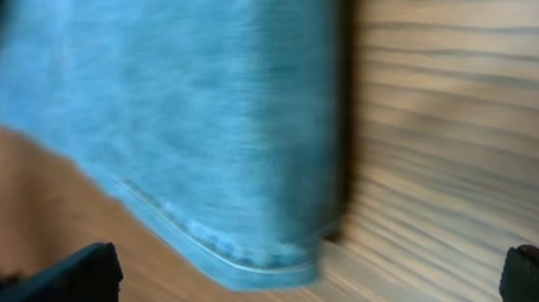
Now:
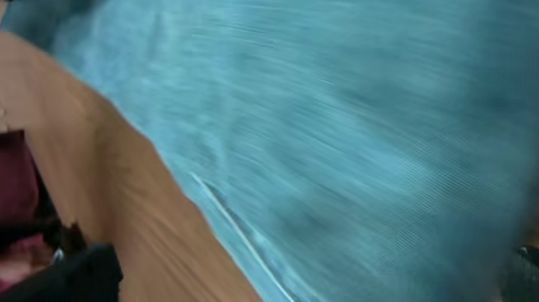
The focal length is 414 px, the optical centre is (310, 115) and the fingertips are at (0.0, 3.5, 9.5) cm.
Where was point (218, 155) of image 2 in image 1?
[125, 153]
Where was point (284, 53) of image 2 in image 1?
[157, 63]
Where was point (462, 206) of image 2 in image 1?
[282, 140]
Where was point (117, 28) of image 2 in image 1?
[19, 69]
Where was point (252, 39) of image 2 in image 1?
[133, 58]
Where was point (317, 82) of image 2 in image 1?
[181, 78]
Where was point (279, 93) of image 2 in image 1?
[158, 93]
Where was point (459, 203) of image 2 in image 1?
[280, 139]
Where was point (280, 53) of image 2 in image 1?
[154, 64]
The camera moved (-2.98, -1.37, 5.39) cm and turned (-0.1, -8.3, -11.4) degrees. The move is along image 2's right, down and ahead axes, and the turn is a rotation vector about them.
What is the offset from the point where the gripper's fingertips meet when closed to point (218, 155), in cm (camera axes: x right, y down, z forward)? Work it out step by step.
Match in image 1: (125, 153)
Lens distortion: small
With the camera's turn undone = (125, 153) rotated by (0.1, 8.3, 11.4) degrees = (189, 121)
Parallax in y = 121 − 155 = -34 px
Pixels from centre = 121 − 115 = 6 px
Depth = (focal length × move down − pixels from centre × move ahead) / parallax = (414 × (-1.37) − 6 × 5.39) / (-34) = (-567.18 − 32.34) / (-34) = -599.52 / (-34) = 17.6 cm
Right of the camera = (x − centre x) × depth / focal length = (218 − 310) × 17.6 / 414 = -3.9 cm
Down from the camera = (y − centre y) × depth / focal length = (155 − 115) × 17.6 / 414 = 1.7 cm
From the fingertips = (right, down, depth) − fingertips = (-3.9, 1.7, 17.6) − (0.0, 3.5, 9.5) = (-3.9, -1.8, 8.1) cm
Between the fingers? no
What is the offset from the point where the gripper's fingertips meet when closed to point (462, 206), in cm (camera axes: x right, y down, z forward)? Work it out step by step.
Match in image 1: (282, 140)
Lens distortion: small
With the camera's turn undone = (282, 140) rotated by (0.1, 8.3, 11.4) degrees = (337, 139)
Parallax in x = 337 − 462 = -125 px
Pixels from centre = 337 − 310 = 27 px
Depth = (focal length × move right − pixels from centre × move ahead) / parallax = (414 × (-2.98) − 27 × 5.39) / (-125) = (-1233.72 − 145.53) / (-125) = -1379.25 / (-125) = 11.0 cm
Right of the camera = (x − centre x) × depth / focal length = (462 − 310) × 11.0 / 414 = 4.0 cm
Down from the camera = (y − centre y) × depth / focal length = (206 − 115) × 11.0 / 414 = 2.4 cm
From the fingertips = (right, down, depth) − fingertips = (4.0, 2.4, 11.0) − (0.0, 3.5, 9.5) = (4.0, -1.1, 1.5) cm
Between the fingers? no
